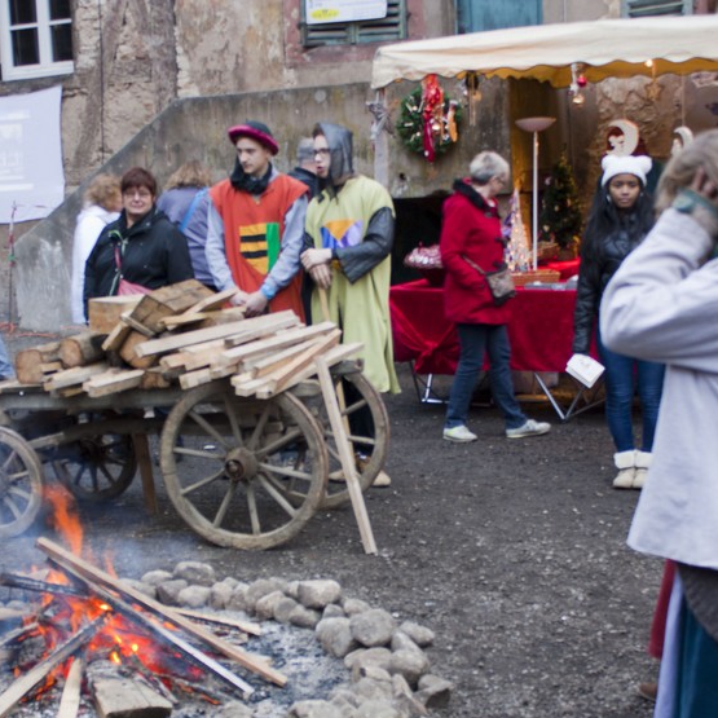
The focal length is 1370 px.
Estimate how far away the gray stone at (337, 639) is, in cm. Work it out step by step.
Edge pixels: (340, 616), (340, 657)
Physical size ~ 15.1 cm
Apparent size = 657 - 616 = 41 px
Depth = focal length * physical size / apparent size = 1370 * 15.1 / 41 = 504.6 cm
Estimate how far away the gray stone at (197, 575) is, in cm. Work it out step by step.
Edge pixels: (172, 571), (216, 575)
Physical size ~ 18.9 cm
Apparent size = sqrt((216 - 172)**2 + (575 - 571)**2) = 44 px
Depth = focal length * physical size / apparent size = 1370 * 18.9 / 44 = 588.5 cm
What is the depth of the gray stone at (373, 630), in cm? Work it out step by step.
Edge pixels: (350, 627), (396, 627)
Physical size ~ 16.5 cm
Apparent size = 396 - 350 = 46 px
Depth = focal length * physical size / apparent size = 1370 * 16.5 / 46 = 491.4 cm
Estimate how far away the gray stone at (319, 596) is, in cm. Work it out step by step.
Edge pixels: (297, 593), (341, 593)
Physical size ~ 17.5 cm
Apparent size = 341 - 297 = 44 px
Depth = focal length * physical size / apparent size = 1370 * 17.5 / 44 = 544.9 cm
